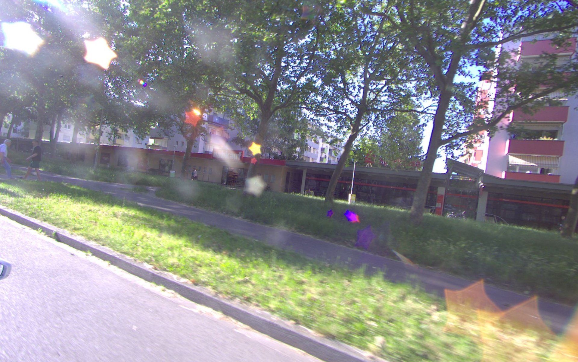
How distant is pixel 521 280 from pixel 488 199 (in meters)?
24.8

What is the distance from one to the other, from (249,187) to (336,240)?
28.7 feet

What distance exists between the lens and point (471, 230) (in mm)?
11407

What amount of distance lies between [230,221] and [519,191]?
26420 mm

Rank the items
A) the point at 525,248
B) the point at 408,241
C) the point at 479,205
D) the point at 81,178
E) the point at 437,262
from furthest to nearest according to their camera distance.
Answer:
1. the point at 479,205
2. the point at 81,178
3. the point at 525,248
4. the point at 408,241
5. the point at 437,262

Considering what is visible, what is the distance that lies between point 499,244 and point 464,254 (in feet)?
6.87

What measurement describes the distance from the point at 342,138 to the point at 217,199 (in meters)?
16.4

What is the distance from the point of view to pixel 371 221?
1075 centimetres

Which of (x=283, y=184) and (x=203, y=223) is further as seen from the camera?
(x=283, y=184)

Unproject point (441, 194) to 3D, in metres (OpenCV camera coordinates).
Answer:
(14.20, 0.48, 27.83)

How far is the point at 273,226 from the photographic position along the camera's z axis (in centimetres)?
931

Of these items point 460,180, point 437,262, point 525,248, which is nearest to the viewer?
point 437,262

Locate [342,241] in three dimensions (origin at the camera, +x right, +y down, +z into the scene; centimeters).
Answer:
(139, 136, 797)

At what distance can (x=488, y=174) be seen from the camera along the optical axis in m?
24.5

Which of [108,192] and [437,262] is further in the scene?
[108,192]

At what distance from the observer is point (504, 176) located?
85.7 feet

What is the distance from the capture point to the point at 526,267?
5.92 m

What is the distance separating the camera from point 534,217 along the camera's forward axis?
80.7 feet

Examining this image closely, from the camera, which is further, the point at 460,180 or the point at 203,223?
the point at 460,180

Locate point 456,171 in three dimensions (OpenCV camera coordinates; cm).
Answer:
(1577, -164, 2816)

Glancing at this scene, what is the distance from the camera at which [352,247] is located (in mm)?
7562

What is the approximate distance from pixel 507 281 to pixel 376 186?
25.4 m

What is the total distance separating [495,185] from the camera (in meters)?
24.4
